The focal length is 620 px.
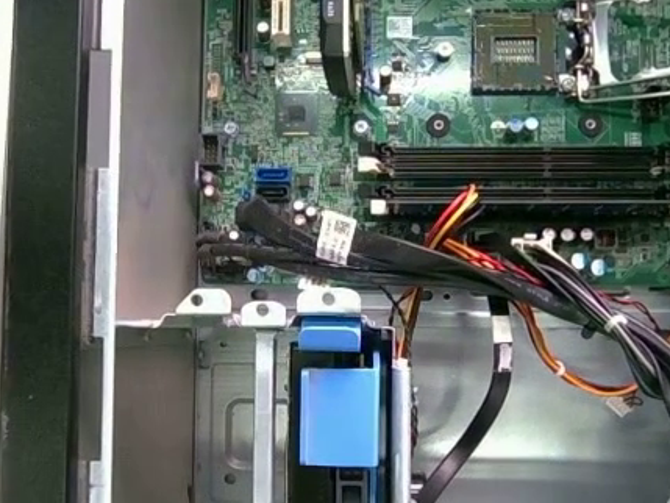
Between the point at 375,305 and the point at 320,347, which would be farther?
the point at 375,305

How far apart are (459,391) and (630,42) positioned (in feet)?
0.630

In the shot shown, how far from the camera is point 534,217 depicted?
0.981 ft

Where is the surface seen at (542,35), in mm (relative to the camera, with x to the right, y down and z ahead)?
(103, -107, 314)

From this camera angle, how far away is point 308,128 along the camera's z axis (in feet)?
1.041

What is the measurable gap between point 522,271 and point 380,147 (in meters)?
0.092

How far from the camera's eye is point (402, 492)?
170mm

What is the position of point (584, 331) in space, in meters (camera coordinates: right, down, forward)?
(0.101, 0.033, 0.248)

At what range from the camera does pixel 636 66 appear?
12.13 inches

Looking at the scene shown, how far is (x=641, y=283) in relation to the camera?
301 mm

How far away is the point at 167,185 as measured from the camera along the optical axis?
10.66 inches

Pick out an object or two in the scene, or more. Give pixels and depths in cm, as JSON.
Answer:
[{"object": "disk", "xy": [342, 413], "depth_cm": 16.3}]

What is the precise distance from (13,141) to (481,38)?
0.234 m

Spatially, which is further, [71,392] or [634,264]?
[634,264]

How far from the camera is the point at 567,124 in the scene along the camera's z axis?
1.018ft

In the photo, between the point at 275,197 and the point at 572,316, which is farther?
the point at 275,197

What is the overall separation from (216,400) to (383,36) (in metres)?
0.204

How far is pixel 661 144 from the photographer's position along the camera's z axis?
29.5cm
